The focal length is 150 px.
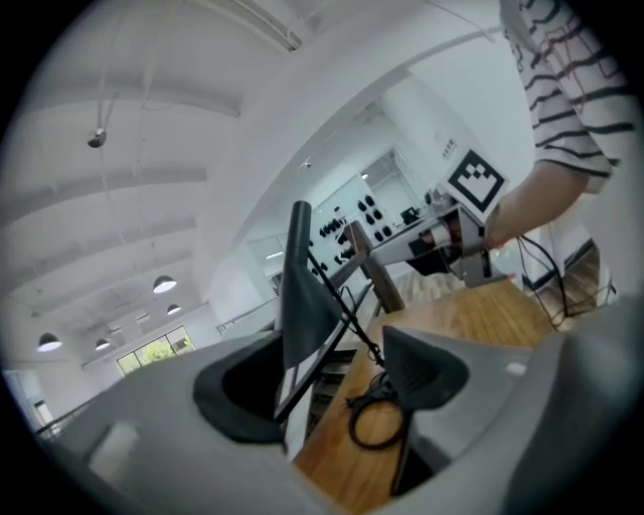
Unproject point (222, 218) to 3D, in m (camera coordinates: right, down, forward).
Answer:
(-1.911, -0.660, 2.419)

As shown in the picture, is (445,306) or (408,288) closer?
(445,306)

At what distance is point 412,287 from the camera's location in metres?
2.466

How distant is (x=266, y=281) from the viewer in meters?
3.110

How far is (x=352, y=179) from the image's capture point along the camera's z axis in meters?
3.132

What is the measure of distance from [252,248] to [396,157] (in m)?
4.043

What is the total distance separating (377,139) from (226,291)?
5.221 metres

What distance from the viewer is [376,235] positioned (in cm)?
325.8

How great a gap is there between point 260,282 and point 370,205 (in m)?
2.867

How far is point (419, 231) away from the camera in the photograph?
0.541 feet

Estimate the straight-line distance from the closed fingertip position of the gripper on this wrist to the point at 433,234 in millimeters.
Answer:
148

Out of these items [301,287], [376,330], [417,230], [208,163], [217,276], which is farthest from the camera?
[217,276]

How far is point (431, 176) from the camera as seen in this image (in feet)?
7.481

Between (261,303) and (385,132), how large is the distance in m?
4.331

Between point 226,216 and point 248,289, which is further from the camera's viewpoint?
point 248,289

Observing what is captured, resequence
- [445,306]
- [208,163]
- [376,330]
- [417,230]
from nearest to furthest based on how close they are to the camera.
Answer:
[417,230]
[445,306]
[376,330]
[208,163]

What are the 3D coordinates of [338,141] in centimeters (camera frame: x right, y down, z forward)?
(24.3, -254.8, 294.2)

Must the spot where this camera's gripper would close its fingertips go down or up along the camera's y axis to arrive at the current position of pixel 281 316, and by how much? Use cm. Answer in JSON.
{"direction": "down", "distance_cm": 4.4}

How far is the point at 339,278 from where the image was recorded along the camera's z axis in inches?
32.10

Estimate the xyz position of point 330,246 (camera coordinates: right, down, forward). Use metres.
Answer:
(0.073, -0.203, 3.859)

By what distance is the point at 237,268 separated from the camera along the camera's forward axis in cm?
309.2

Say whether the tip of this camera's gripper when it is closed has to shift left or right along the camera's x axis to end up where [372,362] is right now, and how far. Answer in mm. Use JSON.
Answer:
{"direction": "right", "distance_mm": 154}

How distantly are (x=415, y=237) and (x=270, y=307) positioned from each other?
2084 millimetres

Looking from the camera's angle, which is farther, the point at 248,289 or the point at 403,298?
the point at 248,289

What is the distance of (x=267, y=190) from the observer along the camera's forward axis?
5.522 feet

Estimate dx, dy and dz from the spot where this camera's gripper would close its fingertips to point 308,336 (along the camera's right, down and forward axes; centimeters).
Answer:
(-3.6, 6.4, 9.2)

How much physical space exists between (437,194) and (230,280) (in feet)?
13.774
